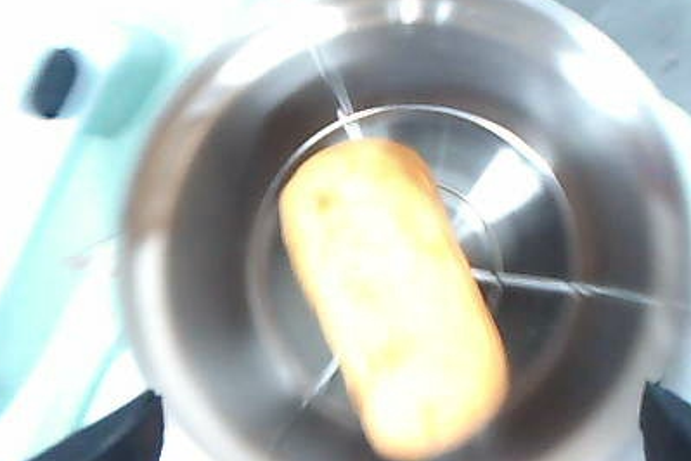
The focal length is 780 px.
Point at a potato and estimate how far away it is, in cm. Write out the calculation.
Pixel: (378, 259)
Edge pixels: (331, 148), (458, 446)
Span in pixels = sqrt((458 - 331)**2 + (446 - 148)**2) = 324 px
True span ~ 8.7 cm
Depth = focal length * true span / span in pixels = 780 * 8.7 / 324 = 20.9 cm
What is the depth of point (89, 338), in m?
0.27
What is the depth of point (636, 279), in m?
0.21
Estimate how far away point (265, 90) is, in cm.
19.9
